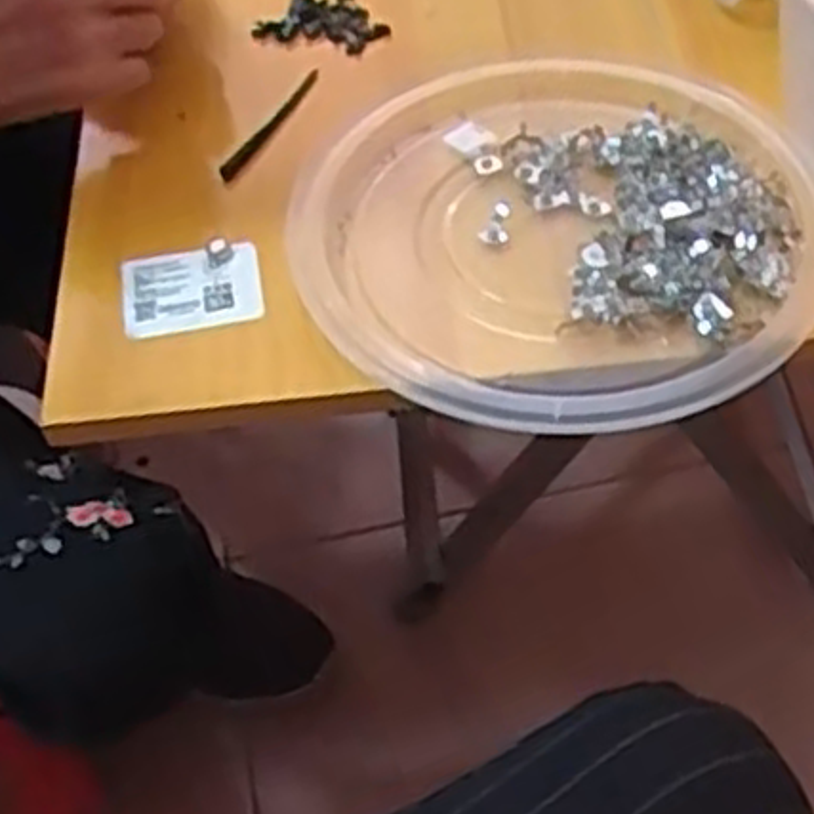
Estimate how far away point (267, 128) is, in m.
0.60
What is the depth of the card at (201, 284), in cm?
53.3
